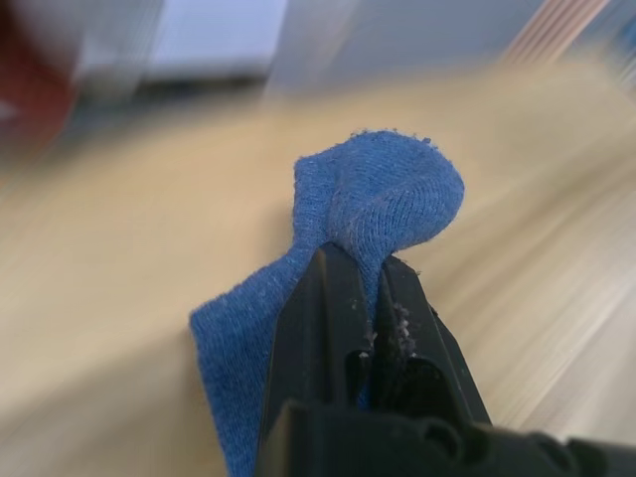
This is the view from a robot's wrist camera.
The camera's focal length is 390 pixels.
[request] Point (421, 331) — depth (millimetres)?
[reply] 69 mm
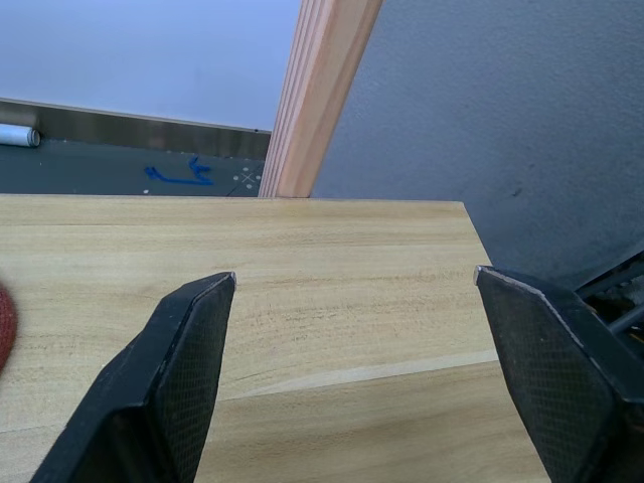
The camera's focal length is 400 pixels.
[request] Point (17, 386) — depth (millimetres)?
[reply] 151 mm
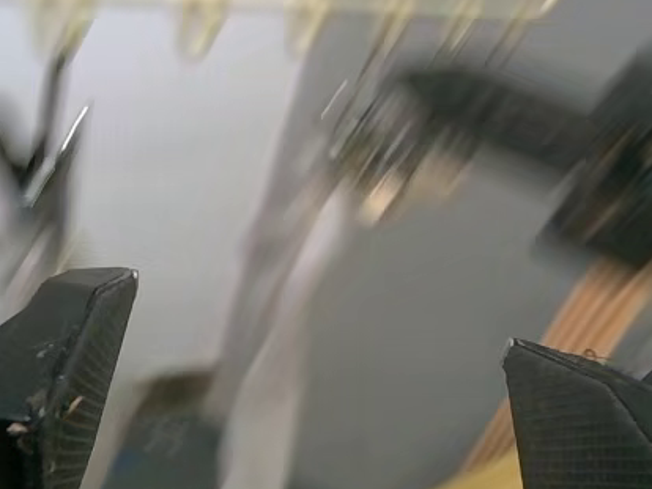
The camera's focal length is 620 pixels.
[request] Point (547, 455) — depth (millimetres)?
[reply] 88 mm
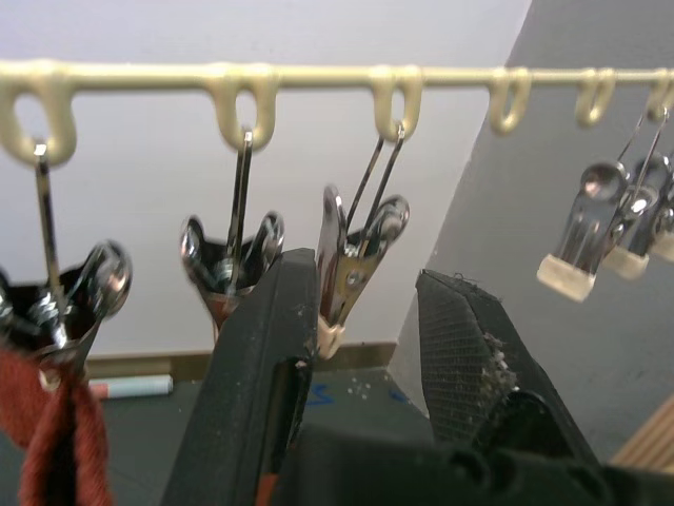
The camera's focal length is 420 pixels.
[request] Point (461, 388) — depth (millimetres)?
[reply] 73 mm
